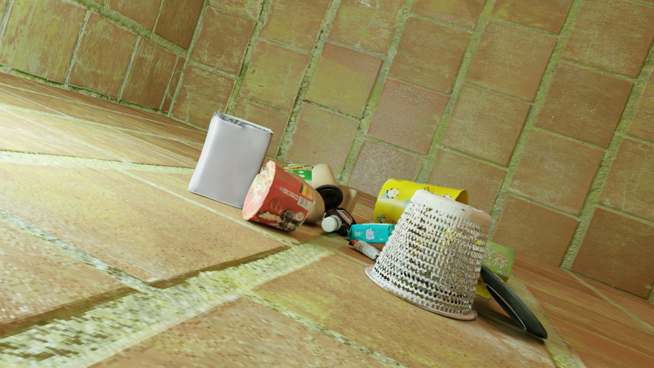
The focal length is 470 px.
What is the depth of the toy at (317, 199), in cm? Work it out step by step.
Opposite edges: (293, 172), (315, 224)
Real size: about 14.7 cm
Apparent size = sqrt((315 - 293)^2 + (224 - 172)^2) = 56 px
Depth = focal length * real size / apparent size = 470 * 14.7 / 56 = 123.4 cm
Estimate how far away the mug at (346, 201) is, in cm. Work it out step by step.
Opposite edges: (351, 187), (351, 214)
Real size: about 8.0 cm
Apparent size = 214 - 187 = 27 px
Depth = focal length * real size / apparent size = 470 * 8.0 / 27 = 139.3 cm
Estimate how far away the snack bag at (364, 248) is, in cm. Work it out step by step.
Opposite edges: (350, 240), (377, 258)
Real size: about 7.3 cm
Apparent size = sqrt((377 - 350)^2 + (258 - 240)^2) = 32 px
Depth = focal length * real size / apparent size = 470 * 7.3 / 32 = 107.2 cm
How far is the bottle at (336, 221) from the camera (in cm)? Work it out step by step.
Opposite edges: (321, 223), (355, 223)
Real size: about 9.1 cm
Apparent size = 355 - 321 = 34 px
Depth = focal length * real size / apparent size = 470 * 9.1 / 34 = 125.8 cm
